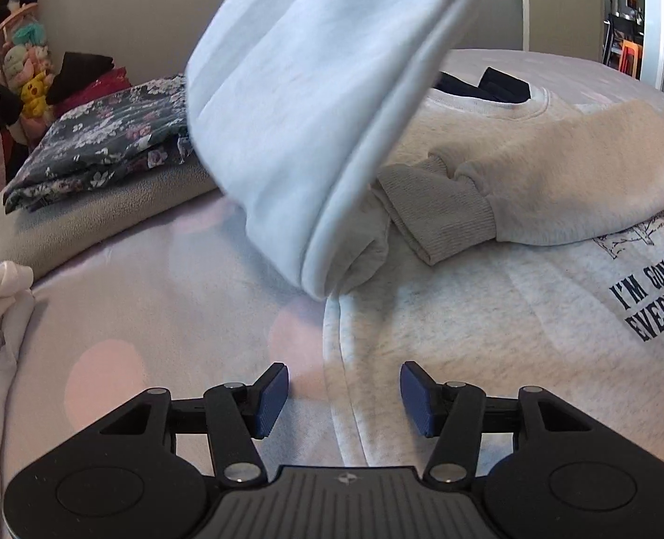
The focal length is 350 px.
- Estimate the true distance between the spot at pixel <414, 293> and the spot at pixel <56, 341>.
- ~0.265 m
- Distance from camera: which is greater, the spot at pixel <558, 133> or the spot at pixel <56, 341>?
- The spot at pixel <558, 133> is more distant.
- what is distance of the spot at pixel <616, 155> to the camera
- It's 0.273 m away.
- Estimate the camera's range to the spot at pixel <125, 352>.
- The spot at pixel <125, 352> sits about 0.192 m away.
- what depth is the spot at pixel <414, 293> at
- Approximately 0.190 m.
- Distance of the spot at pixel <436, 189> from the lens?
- Roughly 0.214 m.
